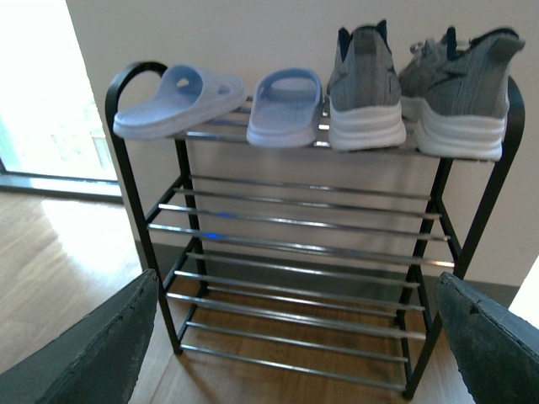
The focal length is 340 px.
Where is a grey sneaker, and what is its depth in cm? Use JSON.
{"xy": [364, 88], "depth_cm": 33.2}
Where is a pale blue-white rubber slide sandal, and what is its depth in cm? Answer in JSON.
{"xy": [180, 98], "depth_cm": 44.9}
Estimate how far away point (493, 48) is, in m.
0.293
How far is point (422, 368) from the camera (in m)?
0.587
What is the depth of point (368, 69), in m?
0.329
